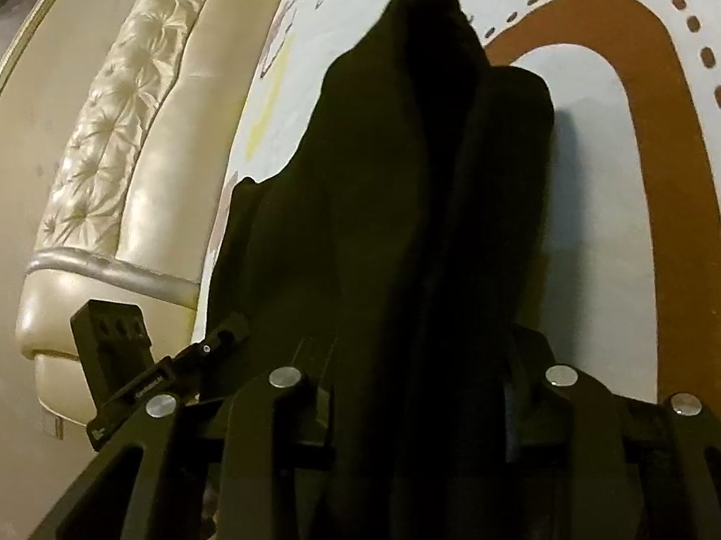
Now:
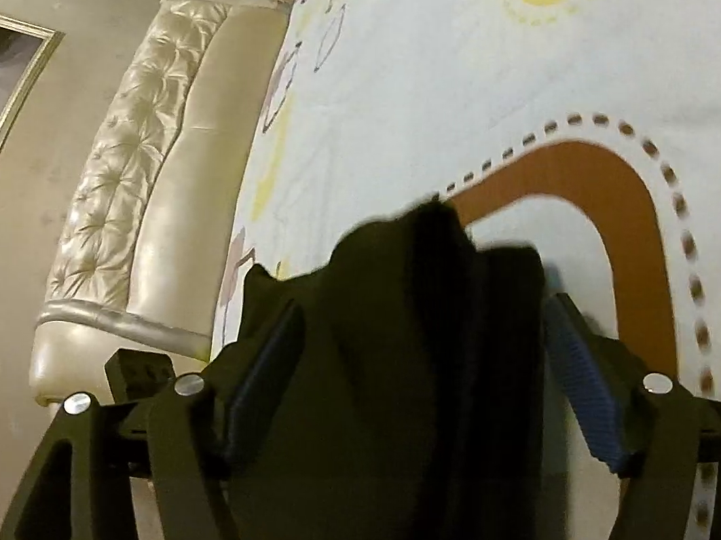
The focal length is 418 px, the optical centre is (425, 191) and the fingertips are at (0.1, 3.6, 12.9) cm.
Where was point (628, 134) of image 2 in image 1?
out of view
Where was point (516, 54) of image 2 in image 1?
out of view
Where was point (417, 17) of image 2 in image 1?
out of view
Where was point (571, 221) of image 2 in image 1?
[580, 60]
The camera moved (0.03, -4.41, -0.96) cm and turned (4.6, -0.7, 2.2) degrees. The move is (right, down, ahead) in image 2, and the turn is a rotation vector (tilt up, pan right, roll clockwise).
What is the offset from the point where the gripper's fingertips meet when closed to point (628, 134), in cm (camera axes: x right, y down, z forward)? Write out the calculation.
Same point in image 1: out of view, so can't triangulate
Depth by eye ≈ 12.1 cm
Right of the camera ≈ 6.5 cm
Down from the camera ≈ -1.8 cm
Offset = (right, down, depth) − fingertips = (6.5, -1.8, 12.1) − (0.1, 3.6, 12.9) = (6.4, -5.4, -0.8) cm
Between the fingers? no
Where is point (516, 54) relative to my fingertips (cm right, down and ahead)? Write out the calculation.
Same point in image 1: out of view, so can't triangulate
Depth by eye ≈ 18.5 cm
Right of the camera ≈ 4.3 cm
Down from the camera ≈ -6.4 cm
Offset = (right, down, depth) − fingertips = (4.3, -6.4, 18.5) − (0.1, 3.6, 12.9) = (4.2, -10.0, 5.6) cm
Between the fingers? no
